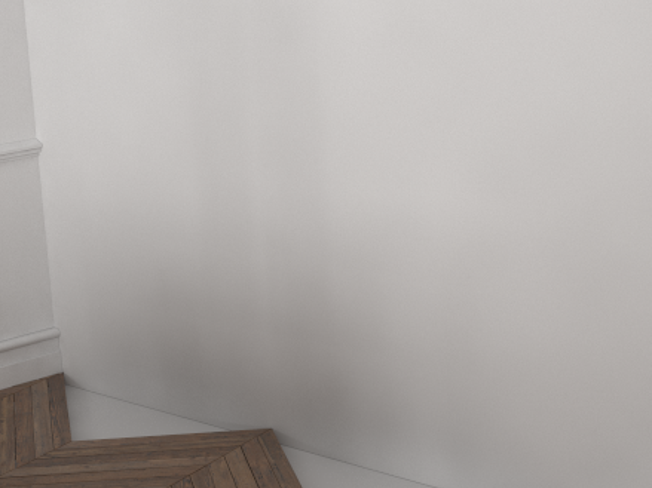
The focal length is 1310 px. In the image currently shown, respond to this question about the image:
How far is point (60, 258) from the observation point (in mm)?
4299

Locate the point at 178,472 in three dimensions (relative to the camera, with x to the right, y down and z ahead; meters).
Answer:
(-0.40, 0.62, 3.66)

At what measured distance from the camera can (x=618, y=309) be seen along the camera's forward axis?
125 inches

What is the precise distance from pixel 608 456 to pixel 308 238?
37.2 inches

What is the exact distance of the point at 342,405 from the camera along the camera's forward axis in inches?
147

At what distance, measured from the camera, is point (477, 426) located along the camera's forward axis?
3493 mm

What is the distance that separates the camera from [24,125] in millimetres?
4191

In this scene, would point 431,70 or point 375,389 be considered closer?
point 431,70

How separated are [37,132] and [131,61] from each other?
1.70 feet

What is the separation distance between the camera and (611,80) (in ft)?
9.95

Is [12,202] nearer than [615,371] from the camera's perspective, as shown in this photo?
No

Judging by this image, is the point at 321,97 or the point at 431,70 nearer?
the point at 431,70

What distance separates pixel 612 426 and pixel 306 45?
3.96 ft

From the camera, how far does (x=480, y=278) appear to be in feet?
11.1

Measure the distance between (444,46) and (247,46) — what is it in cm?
63

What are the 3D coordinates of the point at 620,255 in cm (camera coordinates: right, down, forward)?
(67, 2, 314)

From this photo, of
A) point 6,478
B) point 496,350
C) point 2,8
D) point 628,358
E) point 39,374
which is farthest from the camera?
point 39,374

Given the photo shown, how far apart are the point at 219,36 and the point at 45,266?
1.13 meters

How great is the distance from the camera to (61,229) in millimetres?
4257

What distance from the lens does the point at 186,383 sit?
13.4 feet

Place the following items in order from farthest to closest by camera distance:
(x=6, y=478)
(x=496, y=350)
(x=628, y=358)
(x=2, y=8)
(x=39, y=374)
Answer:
(x=39, y=374)
(x=2, y=8)
(x=6, y=478)
(x=496, y=350)
(x=628, y=358)

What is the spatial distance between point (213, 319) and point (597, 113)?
140 centimetres

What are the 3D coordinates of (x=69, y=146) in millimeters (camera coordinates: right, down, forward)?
(-819, -308, 4143)
